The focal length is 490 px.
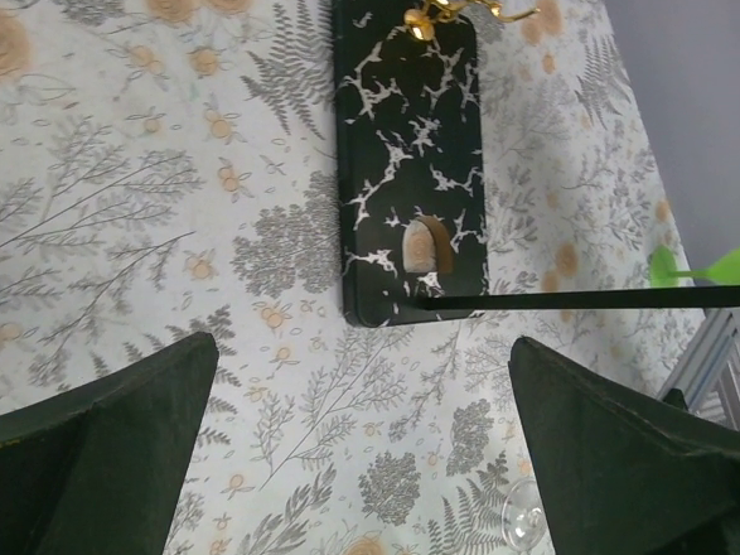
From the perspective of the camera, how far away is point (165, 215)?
30.1 centimetres

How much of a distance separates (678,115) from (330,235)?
57.1cm

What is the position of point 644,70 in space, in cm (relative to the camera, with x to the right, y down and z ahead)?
(37.0, -27.9, 65.6)

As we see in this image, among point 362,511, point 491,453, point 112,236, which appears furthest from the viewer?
point 491,453

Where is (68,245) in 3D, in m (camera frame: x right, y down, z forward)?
(-0.169, -0.018, 0.272)

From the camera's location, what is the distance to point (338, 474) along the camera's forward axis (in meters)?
0.361

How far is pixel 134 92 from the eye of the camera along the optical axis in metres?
0.294

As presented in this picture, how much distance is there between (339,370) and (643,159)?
20.12 inches

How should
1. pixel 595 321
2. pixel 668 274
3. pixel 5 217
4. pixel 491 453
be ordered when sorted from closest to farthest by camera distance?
pixel 5 217, pixel 491 453, pixel 595 321, pixel 668 274

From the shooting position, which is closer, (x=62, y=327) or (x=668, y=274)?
(x=62, y=327)

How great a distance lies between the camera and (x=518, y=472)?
47.2 cm

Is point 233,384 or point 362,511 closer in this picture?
point 233,384

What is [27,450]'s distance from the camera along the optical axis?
68 mm

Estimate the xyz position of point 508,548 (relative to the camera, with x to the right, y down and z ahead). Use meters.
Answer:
(0.132, 0.258, 0.459)

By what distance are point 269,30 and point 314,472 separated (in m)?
0.316

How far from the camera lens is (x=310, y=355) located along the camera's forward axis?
1.156 ft

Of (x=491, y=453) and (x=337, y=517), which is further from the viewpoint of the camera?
(x=491, y=453)

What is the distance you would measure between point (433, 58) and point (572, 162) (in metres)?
0.228

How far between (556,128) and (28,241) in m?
0.490

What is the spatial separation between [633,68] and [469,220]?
40.1 cm

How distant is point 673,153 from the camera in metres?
0.690

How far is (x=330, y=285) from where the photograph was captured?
364 millimetres

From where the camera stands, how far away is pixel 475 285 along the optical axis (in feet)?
1.382
